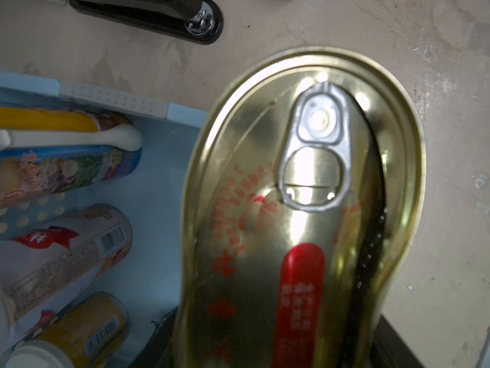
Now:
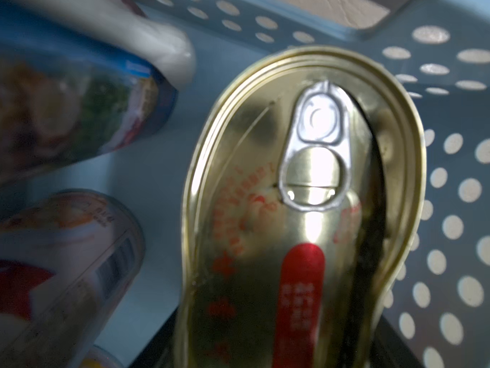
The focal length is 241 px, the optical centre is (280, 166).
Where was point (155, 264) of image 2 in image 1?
[137, 243]
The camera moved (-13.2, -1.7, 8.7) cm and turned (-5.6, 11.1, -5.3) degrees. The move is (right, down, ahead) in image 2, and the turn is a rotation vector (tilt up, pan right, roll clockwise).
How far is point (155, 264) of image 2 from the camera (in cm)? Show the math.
Match in image 1: (137, 243)
Lens distortion: small, but non-square pixels can throw off triangulation
Depth by eye ~ 14.1 cm
